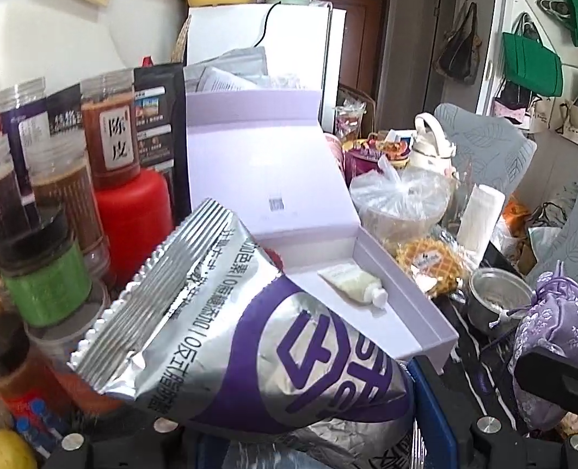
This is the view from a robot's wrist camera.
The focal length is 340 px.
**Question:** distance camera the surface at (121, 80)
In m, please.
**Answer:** 0.27 m

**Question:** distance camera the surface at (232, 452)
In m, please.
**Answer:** 0.23 m

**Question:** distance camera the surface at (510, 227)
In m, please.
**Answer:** 1.75 m

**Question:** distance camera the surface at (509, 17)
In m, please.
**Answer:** 1.36 m

